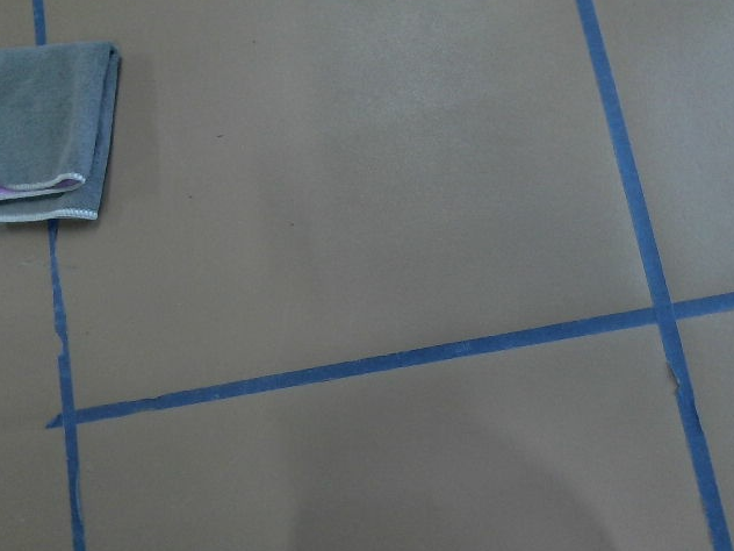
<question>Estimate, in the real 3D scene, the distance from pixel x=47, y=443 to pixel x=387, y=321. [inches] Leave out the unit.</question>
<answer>10.2</answer>
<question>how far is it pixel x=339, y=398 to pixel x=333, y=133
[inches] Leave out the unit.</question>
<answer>7.1</answer>
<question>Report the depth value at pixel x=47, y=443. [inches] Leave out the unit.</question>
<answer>15.1</answer>
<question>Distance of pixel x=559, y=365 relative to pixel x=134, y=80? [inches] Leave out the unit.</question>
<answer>14.4</answer>
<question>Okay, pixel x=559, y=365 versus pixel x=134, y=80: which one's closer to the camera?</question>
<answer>pixel x=559, y=365</answer>
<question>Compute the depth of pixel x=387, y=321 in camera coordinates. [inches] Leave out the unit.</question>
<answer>13.8</answer>
